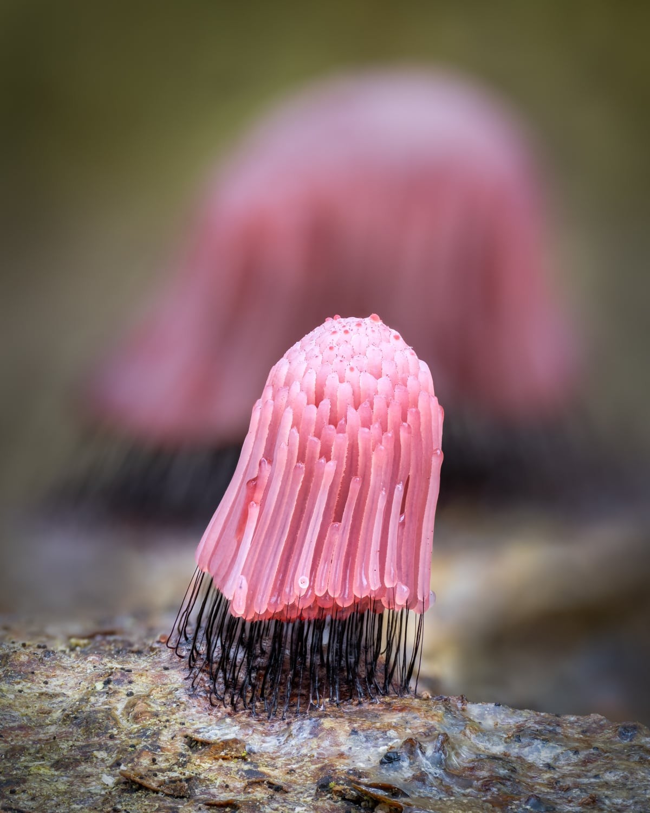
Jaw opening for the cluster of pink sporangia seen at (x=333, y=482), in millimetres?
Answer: approx. 6 mm
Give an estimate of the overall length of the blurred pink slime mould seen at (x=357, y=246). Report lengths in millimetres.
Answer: approx. 20 mm
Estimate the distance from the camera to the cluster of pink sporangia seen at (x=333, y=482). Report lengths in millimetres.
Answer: approx. 36 mm
